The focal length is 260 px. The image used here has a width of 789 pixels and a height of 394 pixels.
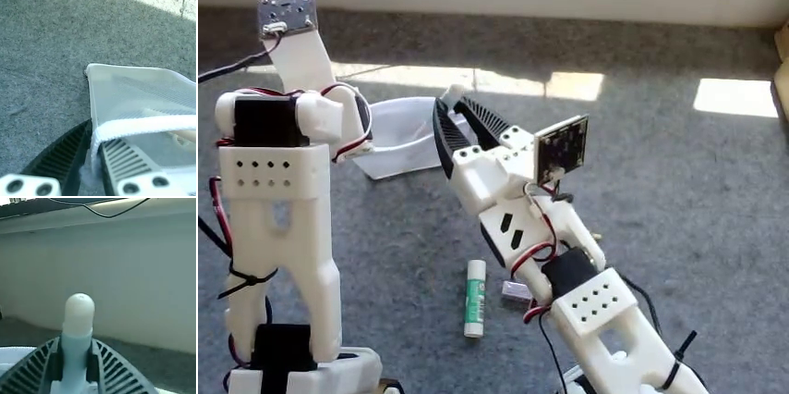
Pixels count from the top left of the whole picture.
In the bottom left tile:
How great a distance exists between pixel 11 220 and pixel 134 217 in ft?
0.893

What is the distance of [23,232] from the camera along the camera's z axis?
57.1 centimetres

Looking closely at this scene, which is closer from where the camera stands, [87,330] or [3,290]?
[87,330]

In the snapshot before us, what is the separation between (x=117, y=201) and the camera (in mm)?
392

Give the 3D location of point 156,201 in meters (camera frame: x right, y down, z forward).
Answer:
(0.080, -0.129, 0.364)

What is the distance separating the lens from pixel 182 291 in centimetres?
43.0

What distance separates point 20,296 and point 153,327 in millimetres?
355

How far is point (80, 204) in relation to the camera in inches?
16.64

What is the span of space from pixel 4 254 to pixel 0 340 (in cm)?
20.8

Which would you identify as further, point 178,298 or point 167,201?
point 178,298

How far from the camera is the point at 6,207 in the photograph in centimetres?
52.0

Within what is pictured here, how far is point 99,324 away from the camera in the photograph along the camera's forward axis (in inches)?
22.01

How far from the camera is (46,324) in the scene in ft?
2.163

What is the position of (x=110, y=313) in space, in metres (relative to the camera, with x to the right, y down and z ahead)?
(0.025, 0.035, 0.531)

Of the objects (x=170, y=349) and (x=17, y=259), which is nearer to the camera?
(x=170, y=349)

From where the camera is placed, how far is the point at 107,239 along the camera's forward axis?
464 millimetres

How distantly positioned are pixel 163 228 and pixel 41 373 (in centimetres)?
34.9
